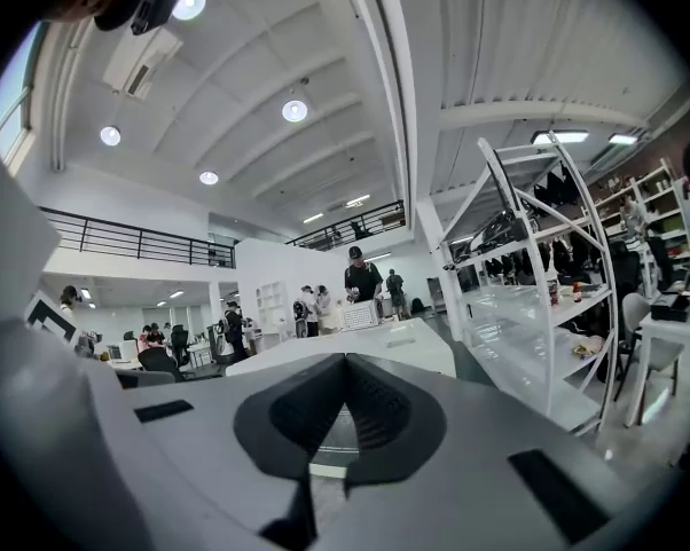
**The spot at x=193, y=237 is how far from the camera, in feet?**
14.4 ft.

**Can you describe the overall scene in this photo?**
A wide, fisheye view shows a bright, white indoor workspace with a high ceiling, hanging lights and a railed upper level. Several people are standing or sitting around, including one in dark clothes and a cap at a white table. A dark-fingered gripper is in the foreground, and white shelving stands on the right.

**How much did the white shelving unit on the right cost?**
Can't tell from the photo.

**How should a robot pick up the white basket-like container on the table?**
Grip it gently by its rim.

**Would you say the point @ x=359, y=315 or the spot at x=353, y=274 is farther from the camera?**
The spot at x=353, y=274.

